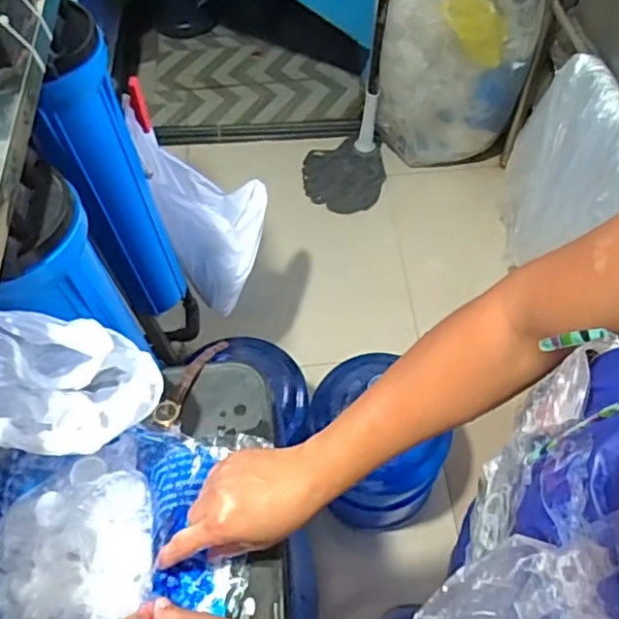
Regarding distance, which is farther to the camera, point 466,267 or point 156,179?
point 466,267

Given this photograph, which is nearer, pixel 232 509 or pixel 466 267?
pixel 232 509

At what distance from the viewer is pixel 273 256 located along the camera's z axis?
68.11 inches

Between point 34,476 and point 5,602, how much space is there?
9.9cm

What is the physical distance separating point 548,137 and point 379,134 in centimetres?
57.5

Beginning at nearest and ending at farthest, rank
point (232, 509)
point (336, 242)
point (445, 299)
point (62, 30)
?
point (232, 509), point (62, 30), point (445, 299), point (336, 242)

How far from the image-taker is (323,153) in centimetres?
186.6

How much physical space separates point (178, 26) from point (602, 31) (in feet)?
4.99

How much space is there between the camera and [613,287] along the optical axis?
0.33m

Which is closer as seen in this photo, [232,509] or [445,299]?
[232,509]

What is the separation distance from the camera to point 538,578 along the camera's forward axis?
26.0 centimetres

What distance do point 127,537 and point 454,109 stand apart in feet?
4.56

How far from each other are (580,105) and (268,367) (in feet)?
2.80

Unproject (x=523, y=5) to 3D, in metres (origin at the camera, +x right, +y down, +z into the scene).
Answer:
(0.519, -0.735, 1.358)

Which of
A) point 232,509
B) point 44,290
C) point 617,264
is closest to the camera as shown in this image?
point 617,264

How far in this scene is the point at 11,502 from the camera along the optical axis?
1.822ft

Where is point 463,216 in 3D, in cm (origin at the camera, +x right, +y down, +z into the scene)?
(49.4, -29.8, 184.3)

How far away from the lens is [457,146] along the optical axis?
171.2 centimetres

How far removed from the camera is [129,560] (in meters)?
0.53

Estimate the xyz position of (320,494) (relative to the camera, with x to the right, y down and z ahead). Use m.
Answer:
(0.013, 0.148, 0.501)

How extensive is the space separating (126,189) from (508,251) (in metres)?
1.04

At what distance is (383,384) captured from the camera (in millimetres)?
484

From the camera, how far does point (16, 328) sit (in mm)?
517
